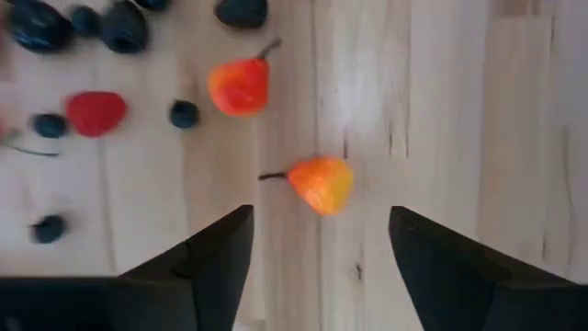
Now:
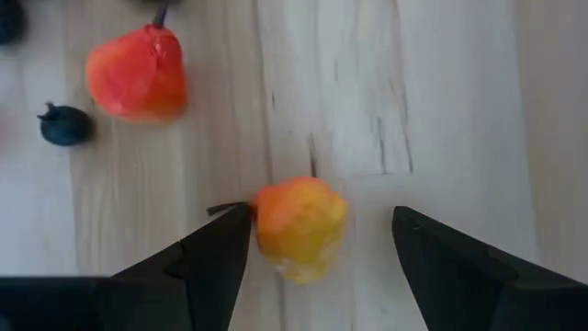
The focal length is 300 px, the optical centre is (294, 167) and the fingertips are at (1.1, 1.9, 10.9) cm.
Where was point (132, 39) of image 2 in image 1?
[244, 67]
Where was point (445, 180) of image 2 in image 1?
[427, 163]
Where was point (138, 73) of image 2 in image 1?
[246, 88]
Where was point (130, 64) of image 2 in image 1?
[241, 83]
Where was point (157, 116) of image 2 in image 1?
[248, 112]
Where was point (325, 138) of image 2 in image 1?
[354, 132]
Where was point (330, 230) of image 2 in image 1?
[350, 193]
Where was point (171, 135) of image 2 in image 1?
[252, 124]
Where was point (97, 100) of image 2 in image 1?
[217, 103]
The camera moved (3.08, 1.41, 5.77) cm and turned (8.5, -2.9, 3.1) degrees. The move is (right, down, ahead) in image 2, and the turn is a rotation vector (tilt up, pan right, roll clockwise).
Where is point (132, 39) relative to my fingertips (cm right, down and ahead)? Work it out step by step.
Same point in image 1: (244, 67)
Lens distortion: small
Corrected for the turn = (244, 67) rotated by (-8.5, 2.9, -3.1) degrees = (257, 117)
Parallax in x = 257 − 132 = 125 px
Pixels from centre = 257 − 294 = -37 px
Depth = (focal length × move right − pixels from centre × move ahead) ÷ parallax = (300 × 3.08 − (-37) × 5.77) ÷ 125 = (924 − (-213.49)) ÷ 125 = 1137.49 ÷ 125 = 9.1 cm
Right of the camera = (x − centre x) × depth ÷ focal length = (132 − 294) × 9.1 ÷ 300 = -4.9 cm
Down from the camera = (y − centre y) × depth ÷ focal length = (39 − 167) × 9.1 ÷ 300 = -3.9 cm
From the fingertips = (right, down, depth) − fingertips = (-4.9, -3.9, 9.1) − (1.1, 1.9, 10.9) = (-6.0, -5.8, -1.8) cm
Between the fingers? no
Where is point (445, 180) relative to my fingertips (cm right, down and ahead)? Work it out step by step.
Same point in image 1: (427, 163)
Lens distortion: small
Corrected for the turn = (427, 163) rotated by (-8.5, 2.9, -3.1) degrees = (447, 200)
Parallax in y = 200 − 180 = 20 px
Pixels from centre = 200 − 167 = 33 px
Depth = (focal length × move down − pixels from centre × move ahead) ÷ parallax = (300 × 1.41 − 33 × 5.77) ÷ 20 = (423 − 190.41) ÷ 20 = 232.59 ÷ 20 = 11.6 cm
Right of the camera = (x − centre x) × depth ÷ focal length = (445 − 294) × 11.6 ÷ 300 = 5.8 cm
Down from the camera = (y − centre y) × depth ÷ focal length = (180 − 167) × 11.6 ÷ 300 = 0.5 cm
From the fingertips = (right, down, depth) − fingertips = (5.8, 0.5, 11.6) − (1.1, 1.9, 10.9) = (4.7, -1.4, 0.7) cm
Between the fingers? maybe
